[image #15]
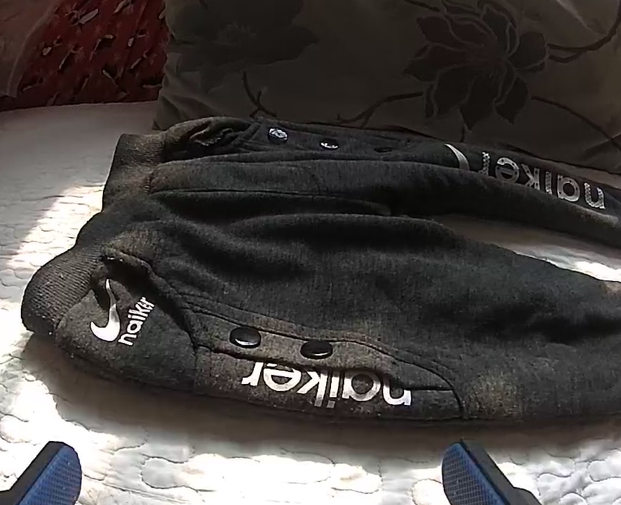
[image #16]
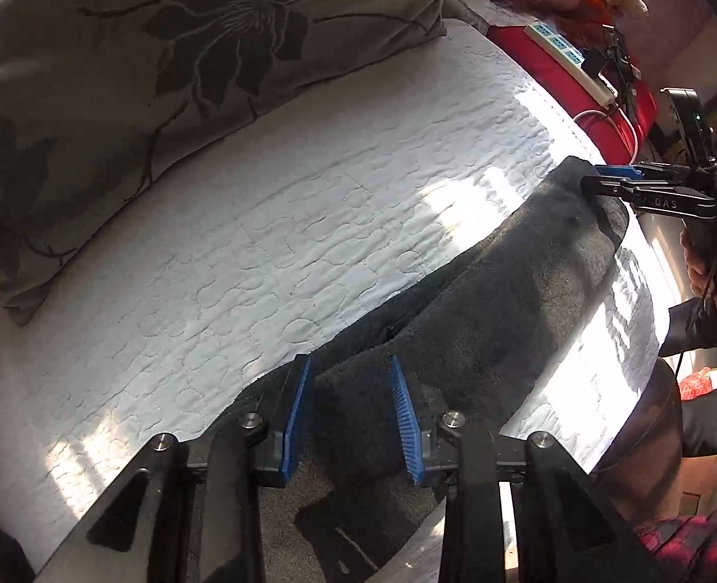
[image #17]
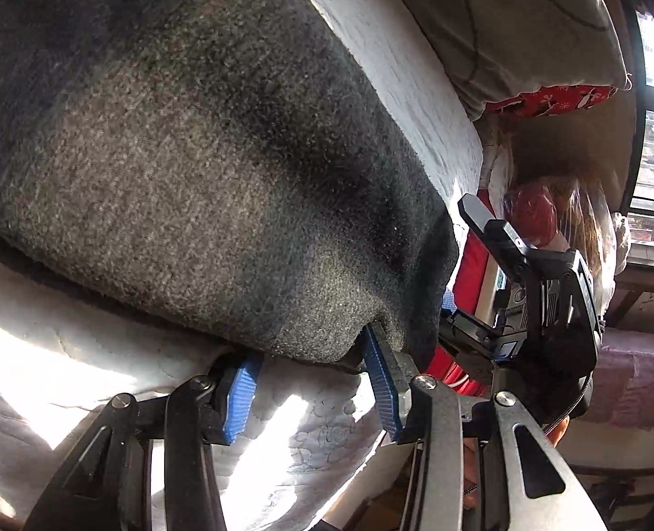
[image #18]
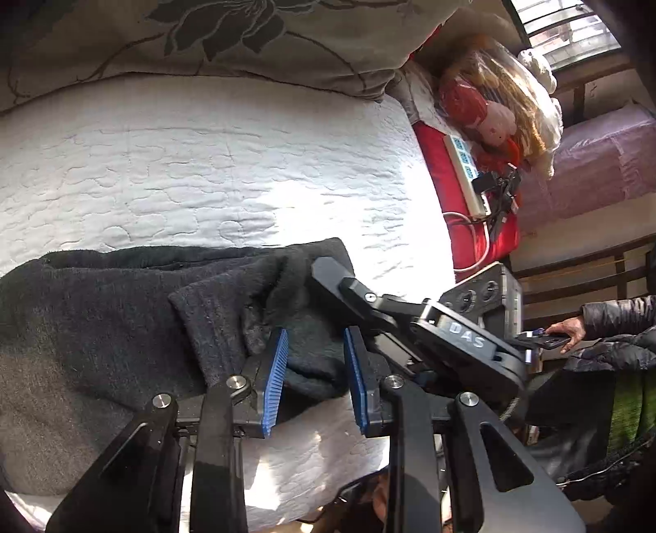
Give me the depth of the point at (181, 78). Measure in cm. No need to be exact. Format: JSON {"answer_cm": 18}
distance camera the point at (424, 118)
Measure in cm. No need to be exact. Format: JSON {"answer_cm": 51}
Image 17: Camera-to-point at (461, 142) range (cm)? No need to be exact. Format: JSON {"answer_cm": 28}
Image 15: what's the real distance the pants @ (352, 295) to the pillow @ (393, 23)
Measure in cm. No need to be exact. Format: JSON {"answer_cm": 33}
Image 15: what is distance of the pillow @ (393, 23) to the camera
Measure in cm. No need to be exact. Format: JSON {"answer_cm": 41}
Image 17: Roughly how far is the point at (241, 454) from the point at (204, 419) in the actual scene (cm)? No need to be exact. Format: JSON {"answer_cm": 8}
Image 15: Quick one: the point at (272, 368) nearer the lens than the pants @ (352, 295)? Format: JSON {"answer": true}
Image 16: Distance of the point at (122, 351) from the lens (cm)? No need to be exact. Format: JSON {"answer_cm": 18}
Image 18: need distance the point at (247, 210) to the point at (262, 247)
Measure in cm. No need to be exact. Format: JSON {"answer_cm": 3}
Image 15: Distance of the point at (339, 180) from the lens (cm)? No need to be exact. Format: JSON {"answer_cm": 28}
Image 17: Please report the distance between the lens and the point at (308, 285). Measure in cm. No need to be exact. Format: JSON {"answer_cm": 9}
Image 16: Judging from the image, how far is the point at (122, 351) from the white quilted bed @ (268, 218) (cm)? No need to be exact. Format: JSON {"answer_cm": 16}
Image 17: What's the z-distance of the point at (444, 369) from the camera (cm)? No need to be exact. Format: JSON {"answer_cm": 42}
